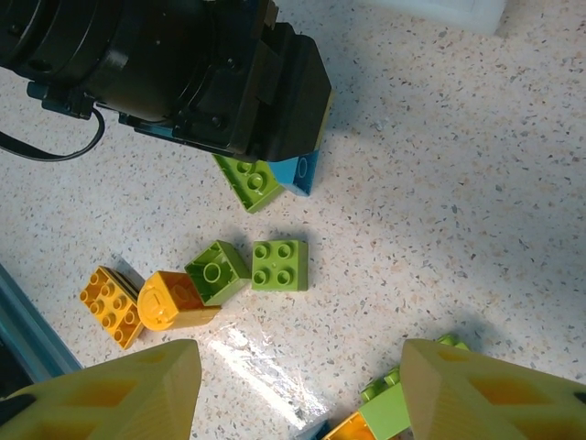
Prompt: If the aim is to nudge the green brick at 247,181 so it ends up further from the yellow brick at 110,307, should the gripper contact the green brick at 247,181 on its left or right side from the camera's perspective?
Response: left

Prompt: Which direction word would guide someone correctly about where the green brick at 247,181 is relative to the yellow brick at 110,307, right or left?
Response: right

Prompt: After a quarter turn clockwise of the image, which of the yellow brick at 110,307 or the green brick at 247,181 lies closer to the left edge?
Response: the yellow brick

